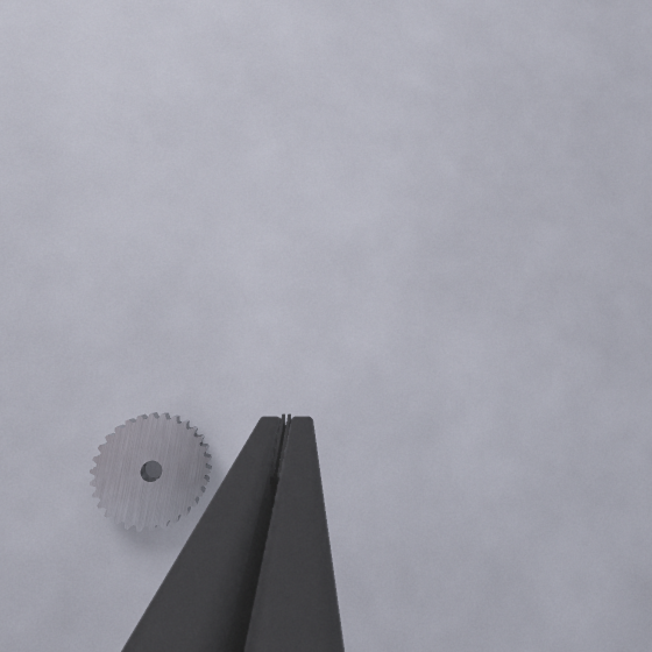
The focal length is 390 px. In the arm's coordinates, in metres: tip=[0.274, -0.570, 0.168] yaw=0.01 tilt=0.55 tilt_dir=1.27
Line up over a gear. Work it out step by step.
Gear: pixel (132, 479)
Going straight down, the gripper lands at: (270, 409)
Offset right in the picture ~ -0.059 m
Offset up in the picture ~ -0.028 m
Picture right, in the arm's axes = (cos(yaw), sin(yaw)) = (cos(0.01), sin(0.01)) = (1.000, 0.010)
Picture up, in the arm's axes = (-sin(yaw), cos(yaw)) = (-0.010, 1.000)
Move = offset right * picture right + offset up * picture up = -0.059 * (1.000, 0.010) + (-0.028) * (-0.010, 1.000) = (-0.059, -0.029) m
Goal = tip + move = (0.274, -0.570) + (-0.059, -0.029) = (0.215, -0.599) m
Length of the move = sqrt((-0.059)**2 + (-0.029)**2) = 0.066 m
Lined up before moving (within 0.02 m)? 0.066 >= 0.02, so no
